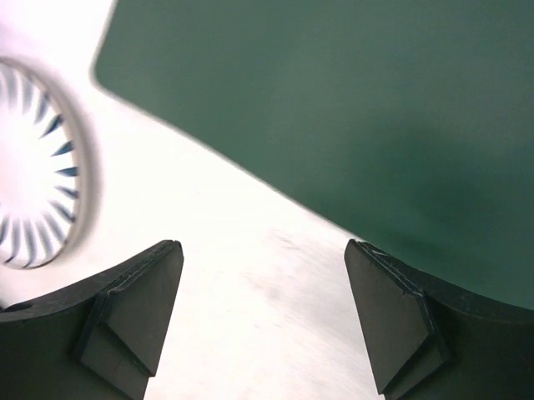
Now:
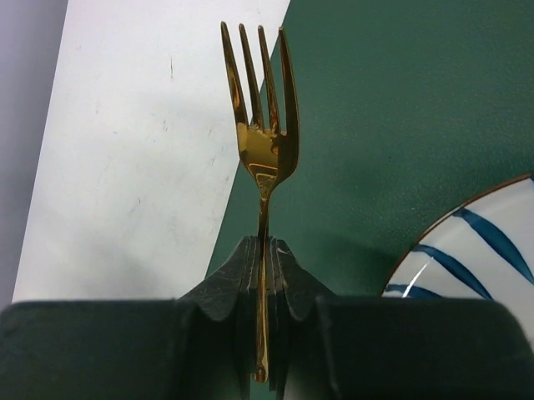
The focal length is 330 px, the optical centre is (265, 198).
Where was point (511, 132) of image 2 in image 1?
out of view
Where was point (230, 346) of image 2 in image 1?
on the gripper
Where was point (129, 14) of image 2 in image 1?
out of view
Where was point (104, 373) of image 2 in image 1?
on the gripper
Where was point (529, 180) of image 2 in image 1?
out of view
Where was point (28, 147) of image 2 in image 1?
out of view
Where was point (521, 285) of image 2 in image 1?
out of view
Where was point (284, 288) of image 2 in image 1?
on the gripper
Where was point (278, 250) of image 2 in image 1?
on the gripper
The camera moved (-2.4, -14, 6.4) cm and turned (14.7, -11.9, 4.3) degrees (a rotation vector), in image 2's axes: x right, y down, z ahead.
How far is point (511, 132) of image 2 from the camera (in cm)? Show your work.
Same point in image 1: out of view, so can't triangulate
Depth by eye ≈ 14.7 cm
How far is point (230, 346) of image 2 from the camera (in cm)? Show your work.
Same point in image 1: it moves with the camera, so can't triangulate
Depth by eye ≈ 4.8 cm
